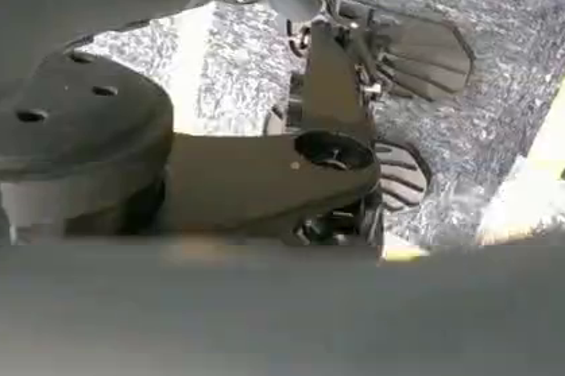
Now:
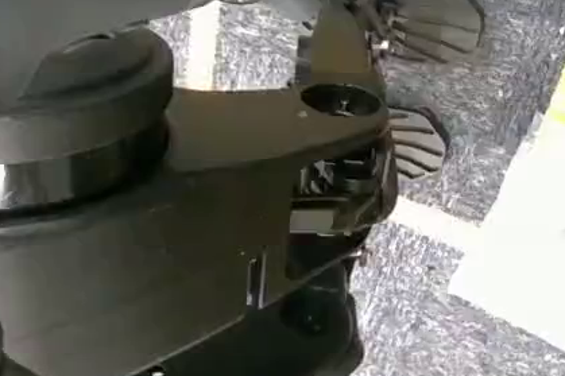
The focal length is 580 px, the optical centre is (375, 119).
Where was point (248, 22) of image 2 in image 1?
[238, 44]
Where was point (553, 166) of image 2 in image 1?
[531, 210]
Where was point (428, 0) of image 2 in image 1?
[419, 40]
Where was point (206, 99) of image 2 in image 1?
[202, 144]
